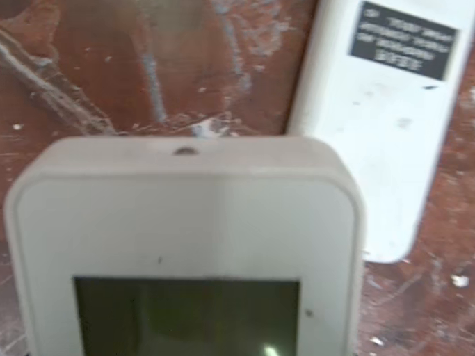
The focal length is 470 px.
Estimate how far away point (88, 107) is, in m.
0.161
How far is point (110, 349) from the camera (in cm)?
7.7
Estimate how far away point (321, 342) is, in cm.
7.4
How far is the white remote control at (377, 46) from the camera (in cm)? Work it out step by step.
Actual span ≈ 5.5 cm
Edge pixels: (312, 27), (463, 71)
Span in pixels = √((463 − 312)² + (71 − 27)²) = 157 px
Distance from the camera = focal length × actual span / span in pixels = 470 × 5.5 / 157 = 16.5 cm
